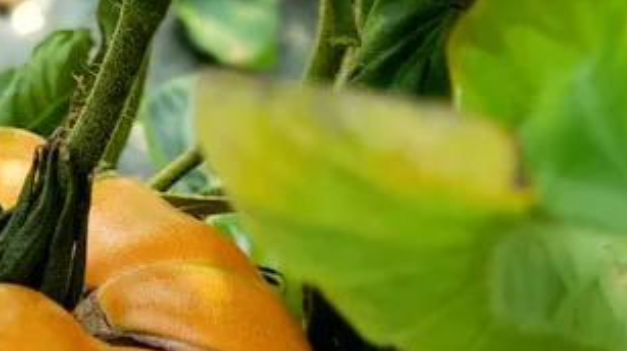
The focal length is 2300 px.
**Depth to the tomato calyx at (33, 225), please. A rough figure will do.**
Roughly 26 cm.

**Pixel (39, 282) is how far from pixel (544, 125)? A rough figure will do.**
Roughly 8 cm.

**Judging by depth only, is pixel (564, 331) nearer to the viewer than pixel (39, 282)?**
Yep.

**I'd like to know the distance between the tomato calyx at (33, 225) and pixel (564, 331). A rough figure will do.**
Roughly 7 cm.

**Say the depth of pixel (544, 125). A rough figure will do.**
Roughly 20 cm.

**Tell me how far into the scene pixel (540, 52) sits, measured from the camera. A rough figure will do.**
Roughly 20 cm.

